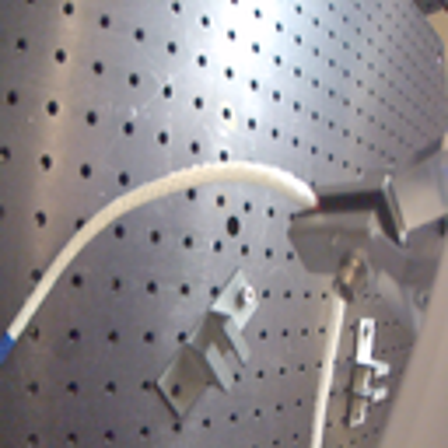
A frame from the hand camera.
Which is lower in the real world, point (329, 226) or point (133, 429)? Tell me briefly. Point (133, 429) is lower.
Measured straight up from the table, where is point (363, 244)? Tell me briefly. It's 15 cm up.
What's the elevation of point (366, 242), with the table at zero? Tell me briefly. Its height is 15 cm.
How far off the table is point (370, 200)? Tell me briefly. It's 15 cm up.
